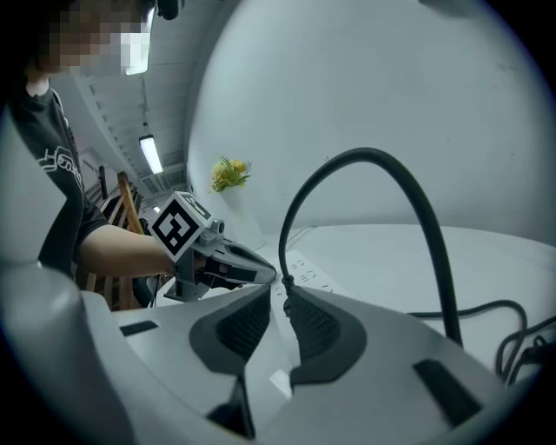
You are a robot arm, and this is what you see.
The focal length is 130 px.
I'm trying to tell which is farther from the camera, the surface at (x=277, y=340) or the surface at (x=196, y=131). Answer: The surface at (x=196, y=131) is the farther one.
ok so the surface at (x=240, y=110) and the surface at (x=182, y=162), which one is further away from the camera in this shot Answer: The surface at (x=182, y=162) is the farther one.
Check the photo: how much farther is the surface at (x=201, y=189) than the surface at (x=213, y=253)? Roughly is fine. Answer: Looks like 171 centimeters.
